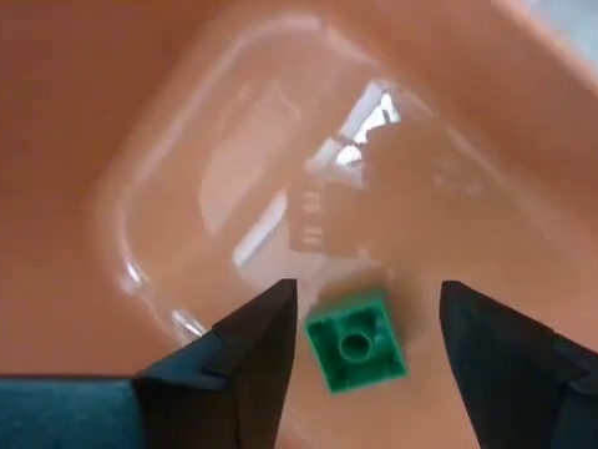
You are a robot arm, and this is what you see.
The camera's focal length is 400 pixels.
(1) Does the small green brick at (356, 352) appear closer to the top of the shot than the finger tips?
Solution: no
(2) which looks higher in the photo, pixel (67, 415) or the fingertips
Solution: the fingertips
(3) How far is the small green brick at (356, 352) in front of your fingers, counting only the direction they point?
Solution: 34 millimetres
